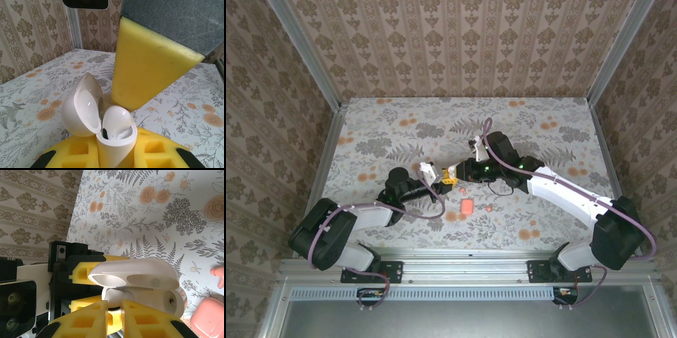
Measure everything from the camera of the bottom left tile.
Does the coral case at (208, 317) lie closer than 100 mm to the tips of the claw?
no
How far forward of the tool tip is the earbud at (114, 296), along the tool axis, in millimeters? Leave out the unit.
7
